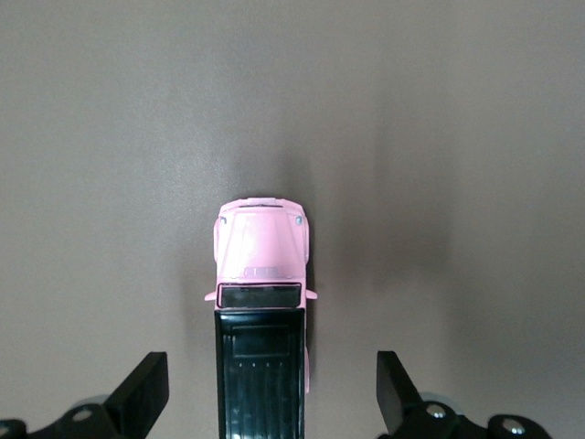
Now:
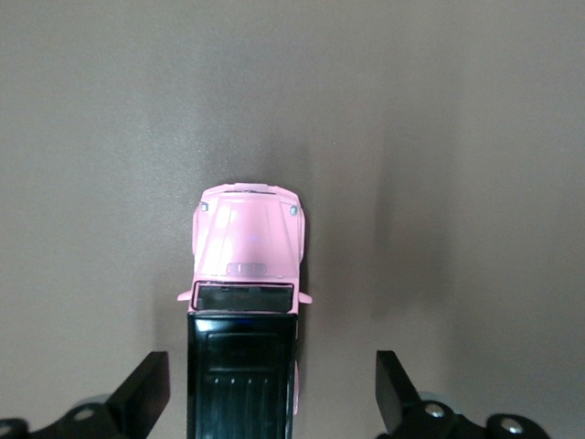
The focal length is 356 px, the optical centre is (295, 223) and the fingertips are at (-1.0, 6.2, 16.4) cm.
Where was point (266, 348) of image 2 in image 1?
[279, 337]
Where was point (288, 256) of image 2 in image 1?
[295, 259]
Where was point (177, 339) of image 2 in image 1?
[206, 332]
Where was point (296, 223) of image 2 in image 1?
[301, 231]
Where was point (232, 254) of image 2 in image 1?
[248, 260]
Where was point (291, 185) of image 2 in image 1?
[296, 195]
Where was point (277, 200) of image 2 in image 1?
[284, 212]
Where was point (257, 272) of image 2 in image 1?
[270, 274]
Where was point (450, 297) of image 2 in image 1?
[444, 284]
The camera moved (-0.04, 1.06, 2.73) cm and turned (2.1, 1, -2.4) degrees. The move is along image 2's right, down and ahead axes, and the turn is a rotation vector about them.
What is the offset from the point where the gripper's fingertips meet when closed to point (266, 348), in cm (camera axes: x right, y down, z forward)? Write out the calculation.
Same point in image 1: (279, 337)
Lens distortion: small
With the camera's turn undone = (279, 337) rotated by (-2.1, -1, 2.4) degrees = (267, 351)
Disparity in y = 351 - 348 = 3 px, too small to triangulate
Estimated depth ≈ 13.8 cm
Right of the camera = (x - centre x) · depth / focal length = (266 - 295) · 13.8 / 356 = -1.1 cm
Down from the camera = (y - centre y) · depth / focal length = (348 - 223) · 13.8 / 356 = 4.8 cm
Offset = (right, down, depth) - fingertips = (-1.1, 4.8, 13.8) - (-1.0, 6.2, 16.4) = (-0.1, -1.4, -2.6) cm
Between the fingers? maybe
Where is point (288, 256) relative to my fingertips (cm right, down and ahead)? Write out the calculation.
Same point in image 1: (295, 259)
Lens distortion: small
With the camera's turn undone = (295, 259) rotated by (-2.1, -1, 2.4) degrees = (287, 272)
Disparity in y = 272 - 256 = 16 px
Pixels from centre = 272 - 223 = 49 px
Depth = (focal length · move down - pixels from centre · move ahead) / disparity = (356 · 1.06 - 49 · 2.73) / 16 = (377.36 - 133.77) / 16 = 243.59 / 16 = 15.2 cm
Right of the camera = (x - centre x) · depth / focal length = (288 - 295) · 15.2 / 356 = -0.3 cm
Down from the camera = (y - centre y) · depth / focal length = (256 - 223) · 15.2 / 356 = 1.4 cm
Offset = (right, down, depth) - fingertips = (-0.3, 1.4, 15.2) - (-1.0, 6.2, 16.4) = (0.7, -4.8, -1.2) cm
Between the fingers? no
